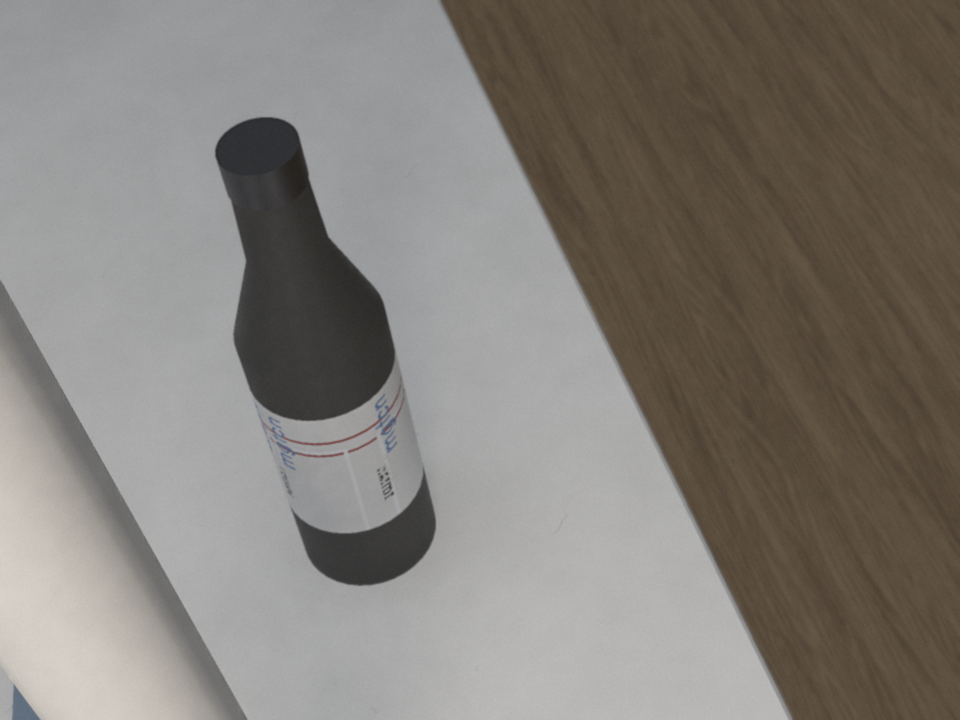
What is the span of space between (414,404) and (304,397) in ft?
0.541

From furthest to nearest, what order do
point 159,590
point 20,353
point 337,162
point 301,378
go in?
1. point 337,162
2. point 301,378
3. point 159,590
4. point 20,353

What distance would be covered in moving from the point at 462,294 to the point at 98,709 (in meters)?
0.479

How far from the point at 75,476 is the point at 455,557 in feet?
1.353

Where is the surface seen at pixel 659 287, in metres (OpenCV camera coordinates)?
(0.213, -0.086, 2.088)

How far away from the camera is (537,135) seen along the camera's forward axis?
228.9 cm

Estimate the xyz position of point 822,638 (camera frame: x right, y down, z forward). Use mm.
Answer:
(341, 278, 1753)

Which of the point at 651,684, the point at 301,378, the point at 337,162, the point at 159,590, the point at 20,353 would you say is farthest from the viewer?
the point at 337,162

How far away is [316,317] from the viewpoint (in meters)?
0.650

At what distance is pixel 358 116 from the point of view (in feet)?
3.179

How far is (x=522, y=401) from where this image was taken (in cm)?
82.2

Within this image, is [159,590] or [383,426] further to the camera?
[383,426]

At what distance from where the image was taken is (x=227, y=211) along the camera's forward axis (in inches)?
36.69

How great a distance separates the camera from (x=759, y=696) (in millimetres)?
707

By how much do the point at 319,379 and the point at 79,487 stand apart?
0.292 meters

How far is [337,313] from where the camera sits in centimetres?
65.4

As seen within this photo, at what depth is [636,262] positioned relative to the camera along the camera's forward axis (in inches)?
83.45

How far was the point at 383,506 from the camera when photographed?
2.390 feet

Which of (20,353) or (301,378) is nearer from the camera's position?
(20,353)

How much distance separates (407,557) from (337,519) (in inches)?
1.86

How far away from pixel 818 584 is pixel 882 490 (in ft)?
0.453

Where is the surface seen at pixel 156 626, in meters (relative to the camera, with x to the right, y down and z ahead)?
(-0.076, 0.062, 0.412)
